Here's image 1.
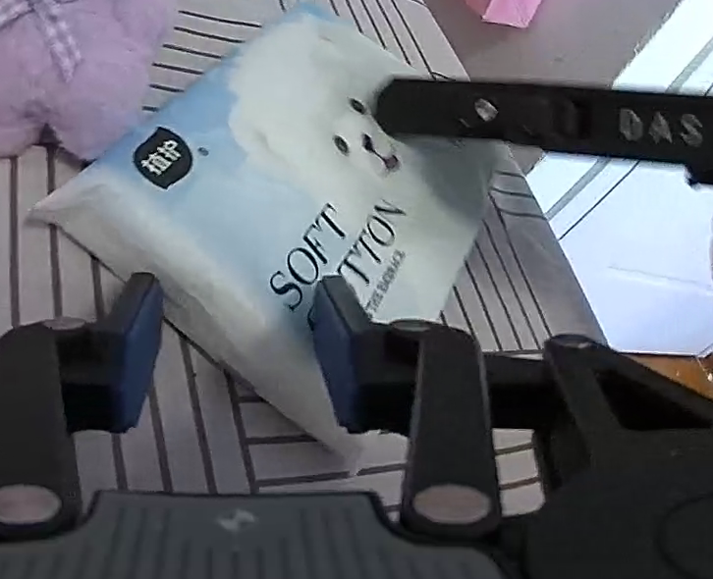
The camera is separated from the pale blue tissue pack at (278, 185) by 0.18 metres.
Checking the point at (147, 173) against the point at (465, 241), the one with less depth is the point at (147, 173).
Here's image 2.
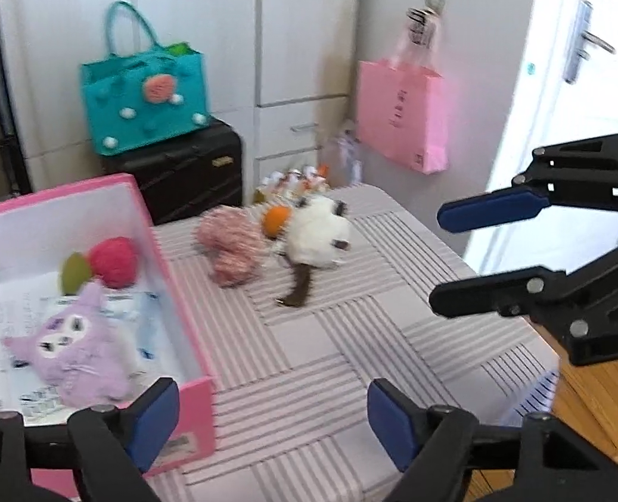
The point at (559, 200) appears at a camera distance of 0.20 metres.
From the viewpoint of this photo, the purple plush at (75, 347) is 0.31 metres away.
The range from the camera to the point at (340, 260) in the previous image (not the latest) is 0.18 metres.
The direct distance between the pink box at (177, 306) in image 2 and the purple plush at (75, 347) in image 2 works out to 0.10 metres.
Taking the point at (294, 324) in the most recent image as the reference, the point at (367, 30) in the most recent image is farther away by 0.85 metres.
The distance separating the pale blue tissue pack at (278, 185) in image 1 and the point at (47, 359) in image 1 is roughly 0.10 metres.
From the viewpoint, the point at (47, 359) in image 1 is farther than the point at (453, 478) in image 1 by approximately 0.02 metres.
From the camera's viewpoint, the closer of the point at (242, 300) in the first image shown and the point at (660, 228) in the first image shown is the point at (242, 300) in the first image shown.
